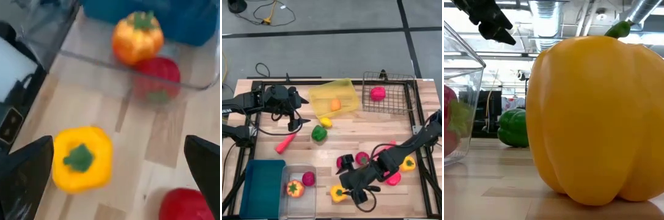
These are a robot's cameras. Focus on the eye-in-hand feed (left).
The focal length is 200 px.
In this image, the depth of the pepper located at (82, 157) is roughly 21.1 cm.
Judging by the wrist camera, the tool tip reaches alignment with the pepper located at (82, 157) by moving down.
